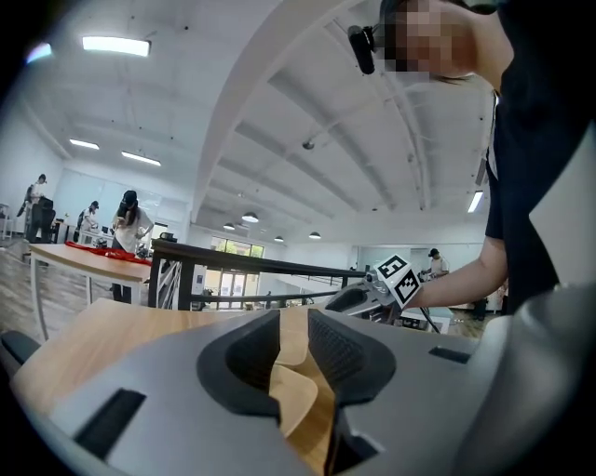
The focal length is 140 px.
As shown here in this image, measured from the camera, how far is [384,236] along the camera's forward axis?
5064mm

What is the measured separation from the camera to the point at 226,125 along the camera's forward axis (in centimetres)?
108.3

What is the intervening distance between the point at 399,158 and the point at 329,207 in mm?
3485

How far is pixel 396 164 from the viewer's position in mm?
2813

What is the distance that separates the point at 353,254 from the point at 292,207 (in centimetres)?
336.1

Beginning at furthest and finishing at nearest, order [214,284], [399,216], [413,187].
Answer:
[214,284]
[399,216]
[413,187]

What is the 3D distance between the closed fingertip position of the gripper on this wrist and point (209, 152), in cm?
213.9

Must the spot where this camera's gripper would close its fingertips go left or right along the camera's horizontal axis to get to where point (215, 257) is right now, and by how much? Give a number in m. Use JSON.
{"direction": "left", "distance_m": 0.402}

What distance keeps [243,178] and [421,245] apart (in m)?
6.50

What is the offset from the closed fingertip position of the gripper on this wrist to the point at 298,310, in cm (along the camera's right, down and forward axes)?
(0.1, 34.7, 64.2)

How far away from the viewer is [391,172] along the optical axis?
10.371 feet

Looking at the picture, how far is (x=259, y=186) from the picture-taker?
182.19 inches

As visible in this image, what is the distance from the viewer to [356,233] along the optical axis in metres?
5.81

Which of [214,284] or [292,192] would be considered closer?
[292,192]

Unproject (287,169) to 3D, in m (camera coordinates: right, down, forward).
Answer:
(-0.282, -2.095, 3.884)

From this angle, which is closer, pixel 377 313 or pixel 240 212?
pixel 377 313

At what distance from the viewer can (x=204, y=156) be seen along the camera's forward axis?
1.56 metres

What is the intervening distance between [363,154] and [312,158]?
4.227ft

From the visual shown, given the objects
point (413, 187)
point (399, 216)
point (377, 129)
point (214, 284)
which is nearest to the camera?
point (377, 129)

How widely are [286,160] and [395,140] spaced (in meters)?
2.56

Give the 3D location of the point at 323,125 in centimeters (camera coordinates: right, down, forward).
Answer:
(49.9, -217.1, 218.2)

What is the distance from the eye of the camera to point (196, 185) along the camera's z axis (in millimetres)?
2446

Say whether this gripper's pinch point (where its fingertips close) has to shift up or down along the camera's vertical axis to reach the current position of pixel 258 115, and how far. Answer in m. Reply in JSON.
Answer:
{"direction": "up", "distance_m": 2.600}

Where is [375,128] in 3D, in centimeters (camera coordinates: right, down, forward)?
(151.4, -215.8, 207.9)

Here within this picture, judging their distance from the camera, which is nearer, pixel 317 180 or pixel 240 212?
pixel 317 180

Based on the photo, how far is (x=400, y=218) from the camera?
182.37 inches

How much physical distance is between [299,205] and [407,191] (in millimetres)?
4015
